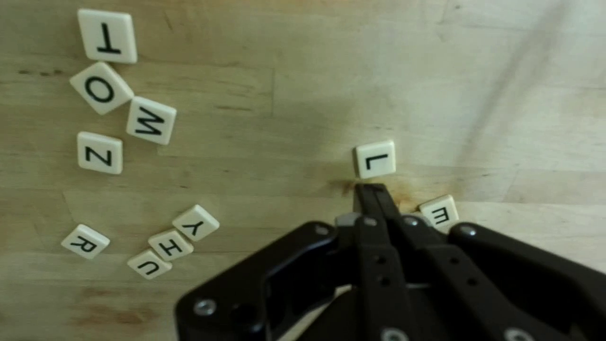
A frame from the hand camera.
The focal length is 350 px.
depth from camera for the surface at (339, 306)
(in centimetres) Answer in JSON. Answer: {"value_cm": 8.9}
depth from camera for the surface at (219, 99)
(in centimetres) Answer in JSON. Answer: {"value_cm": 15.7}
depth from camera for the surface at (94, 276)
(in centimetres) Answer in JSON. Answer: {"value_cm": 21.6}
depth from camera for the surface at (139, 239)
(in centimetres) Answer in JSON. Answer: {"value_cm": 20.1}
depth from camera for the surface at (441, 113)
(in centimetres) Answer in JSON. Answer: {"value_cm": 16.8}
